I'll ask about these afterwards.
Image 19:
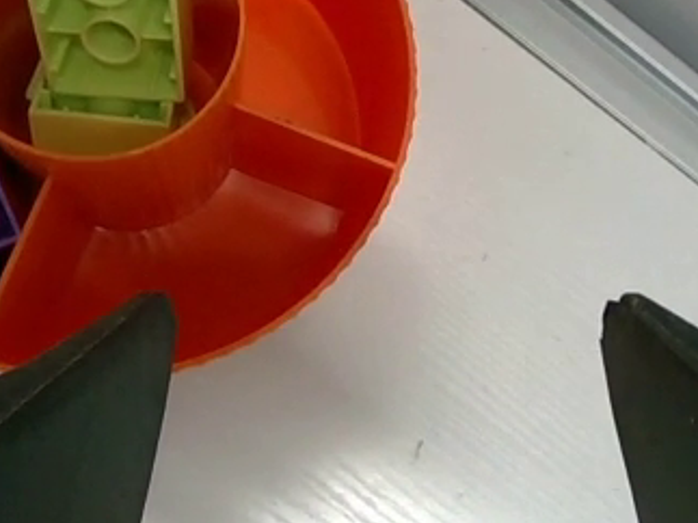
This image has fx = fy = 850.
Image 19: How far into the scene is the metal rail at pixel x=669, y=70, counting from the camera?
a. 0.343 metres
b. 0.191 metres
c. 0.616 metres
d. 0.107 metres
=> a
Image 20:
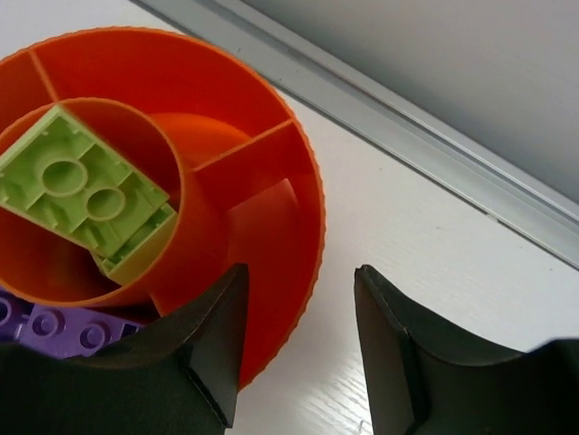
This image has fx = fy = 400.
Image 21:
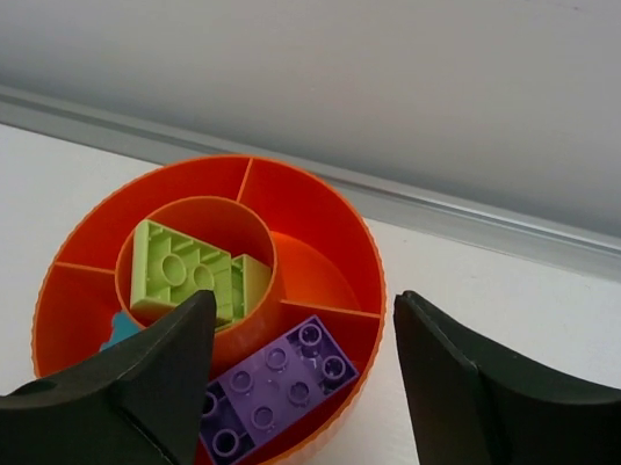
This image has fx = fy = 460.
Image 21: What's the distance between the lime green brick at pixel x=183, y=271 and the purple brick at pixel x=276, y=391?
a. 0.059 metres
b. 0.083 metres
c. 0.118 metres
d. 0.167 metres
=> a
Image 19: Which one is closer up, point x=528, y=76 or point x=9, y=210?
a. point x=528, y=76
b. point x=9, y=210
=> b
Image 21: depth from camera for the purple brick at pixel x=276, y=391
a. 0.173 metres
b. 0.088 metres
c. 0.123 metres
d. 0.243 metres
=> a
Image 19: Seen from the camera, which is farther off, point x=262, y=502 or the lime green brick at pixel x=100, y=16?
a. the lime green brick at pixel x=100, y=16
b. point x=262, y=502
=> b
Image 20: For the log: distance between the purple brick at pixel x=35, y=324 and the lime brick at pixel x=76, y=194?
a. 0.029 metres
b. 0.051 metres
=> b
